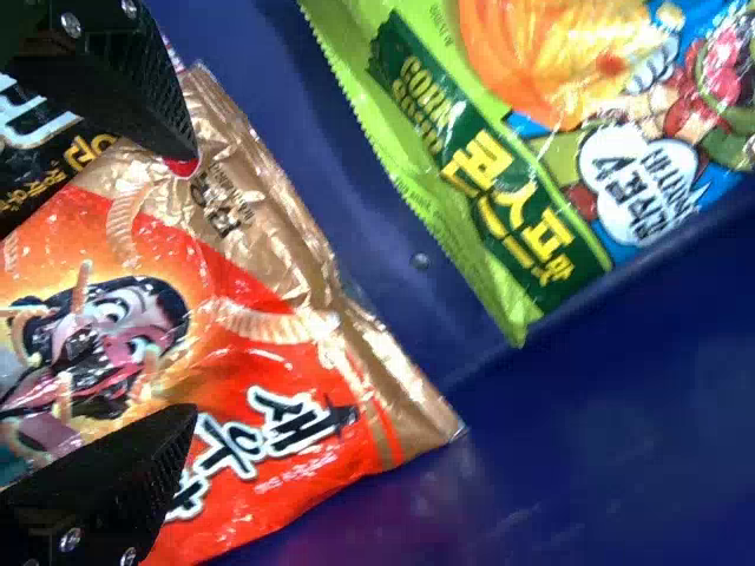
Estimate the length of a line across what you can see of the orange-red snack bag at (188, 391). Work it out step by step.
Real size ≈ 14.6 cm
Edge pixels: (52, 198), (283, 525)
Size in the image = √((283 − 52)² + (525 − 198)²) = 400 px
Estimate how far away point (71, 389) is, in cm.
15.7
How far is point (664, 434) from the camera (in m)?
0.136
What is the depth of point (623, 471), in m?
0.132
